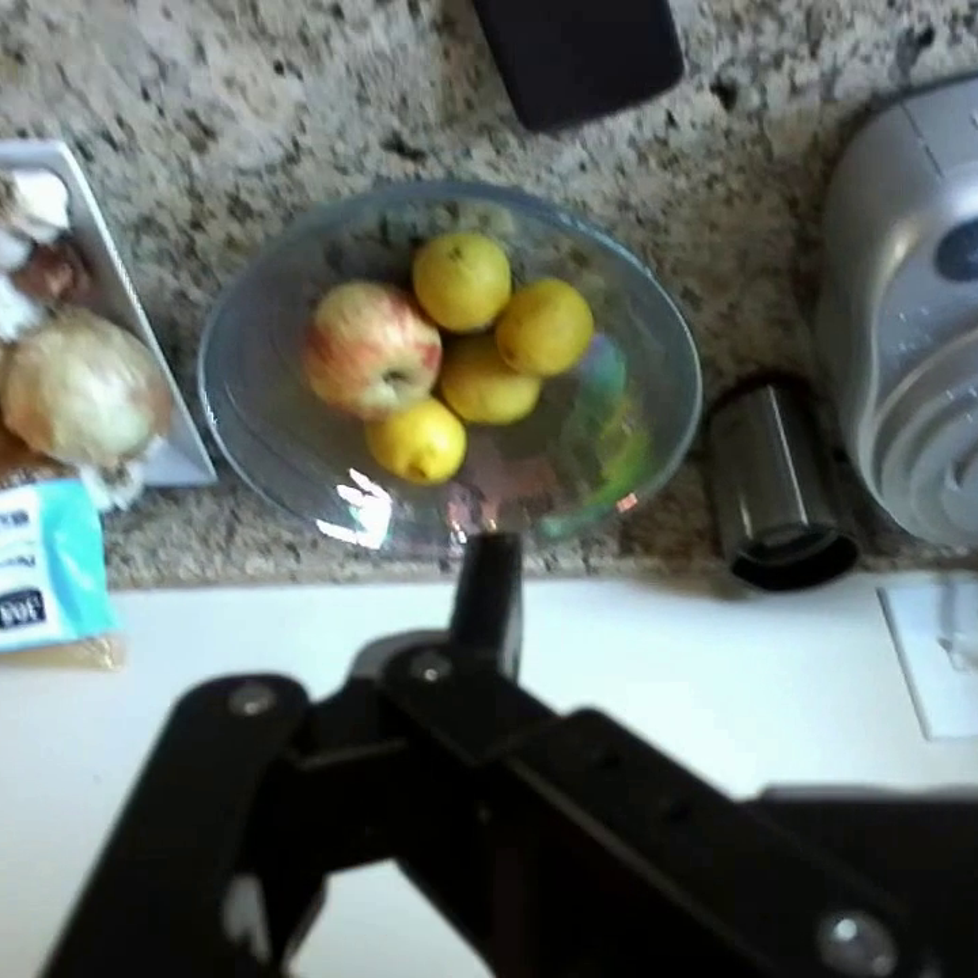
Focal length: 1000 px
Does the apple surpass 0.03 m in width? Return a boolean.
True
